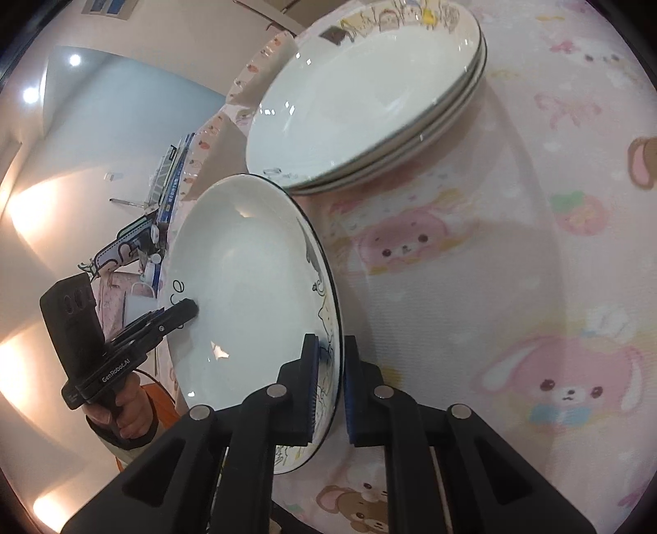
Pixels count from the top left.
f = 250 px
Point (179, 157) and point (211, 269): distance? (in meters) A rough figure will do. 0.58 m
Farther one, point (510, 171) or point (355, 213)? Point (355, 213)
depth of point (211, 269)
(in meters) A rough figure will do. 0.20 m
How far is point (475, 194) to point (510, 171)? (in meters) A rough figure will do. 0.02 m
